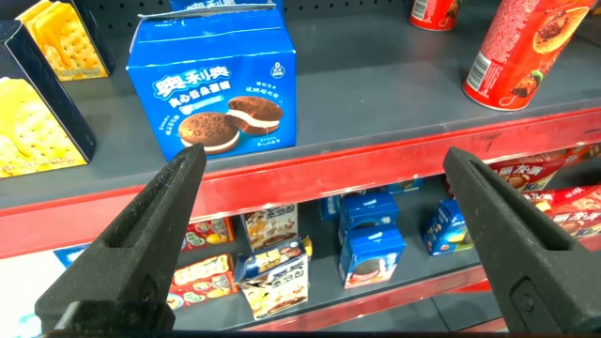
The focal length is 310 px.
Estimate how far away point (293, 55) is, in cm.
21.1
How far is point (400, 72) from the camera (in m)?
0.365
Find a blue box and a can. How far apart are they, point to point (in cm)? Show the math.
Blue box: pixel (211, 67), depth ≈ 20.5 cm
Can: pixel (535, 23), depth ≈ 25.7 cm
Gap in the image plane ≈ 26.5 cm
Depth gap = 25.7 - 20.5 = 5.2 cm
Straight-line distance = √(gap in the image plane² + depth gap²) = √(26.5² + 5.2²) = 27.0 cm
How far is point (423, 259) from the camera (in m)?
0.645
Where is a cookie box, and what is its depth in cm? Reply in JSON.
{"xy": [374, 244], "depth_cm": 52.7}
